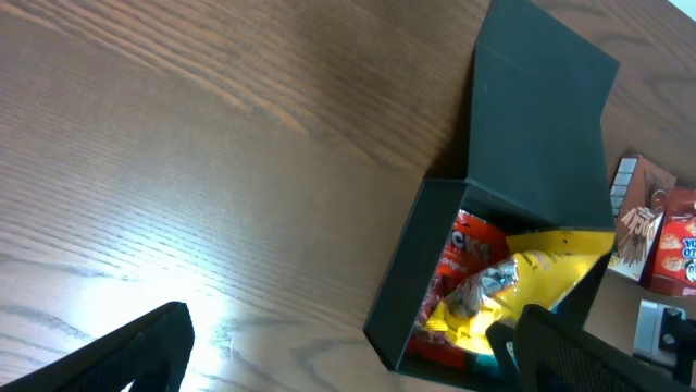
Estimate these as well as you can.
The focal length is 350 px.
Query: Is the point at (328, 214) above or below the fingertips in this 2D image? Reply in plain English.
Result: The point at (328, 214) appears above the fingertips in the 2D image.
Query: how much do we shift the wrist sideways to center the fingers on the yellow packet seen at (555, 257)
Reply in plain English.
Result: To be in line with the yellow packet seen at (555, 257), the fingertips should slide 18.5 cm right.
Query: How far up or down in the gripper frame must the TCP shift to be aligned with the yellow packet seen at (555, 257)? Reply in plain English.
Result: The up/down offset of the yellow packet seen at (555, 257) from the tool axis, in the tool frame, is 11.6 cm down.
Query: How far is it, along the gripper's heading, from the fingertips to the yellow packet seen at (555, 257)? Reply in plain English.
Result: The forward offset of the yellow packet seen at (555, 257) from the gripper's fingertips along the gripper's pointing direction is 19.0 cm.
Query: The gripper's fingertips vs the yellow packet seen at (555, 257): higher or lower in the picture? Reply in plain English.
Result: In the picture, the gripper's fingertips appear lower than the yellow packet seen at (555, 257).
